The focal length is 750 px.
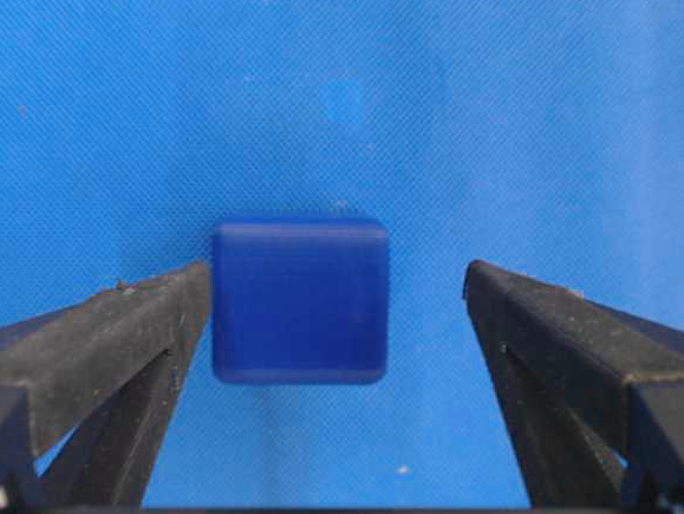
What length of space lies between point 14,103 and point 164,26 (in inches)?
1.74

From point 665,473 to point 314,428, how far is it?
0.426 ft

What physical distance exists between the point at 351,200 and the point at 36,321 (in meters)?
0.101

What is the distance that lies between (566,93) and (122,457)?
0.147m

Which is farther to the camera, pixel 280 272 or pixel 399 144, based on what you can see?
pixel 399 144

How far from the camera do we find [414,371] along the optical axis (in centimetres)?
20.9

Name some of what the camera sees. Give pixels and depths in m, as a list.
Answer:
- block [300,300]: 0.165 m

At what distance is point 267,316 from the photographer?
0.542 ft

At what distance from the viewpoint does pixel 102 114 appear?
0.645 feet

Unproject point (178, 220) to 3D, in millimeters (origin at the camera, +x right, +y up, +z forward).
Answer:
(-44, 10, 201)

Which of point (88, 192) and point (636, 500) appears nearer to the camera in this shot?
point (636, 500)

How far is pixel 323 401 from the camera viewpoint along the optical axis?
20.8 cm

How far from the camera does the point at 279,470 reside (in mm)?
209

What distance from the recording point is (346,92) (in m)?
0.200

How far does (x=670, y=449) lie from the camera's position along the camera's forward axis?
0.290 ft

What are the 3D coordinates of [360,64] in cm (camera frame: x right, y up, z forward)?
(0.5, 5.1, 19.9)

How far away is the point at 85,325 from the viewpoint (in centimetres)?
11.6
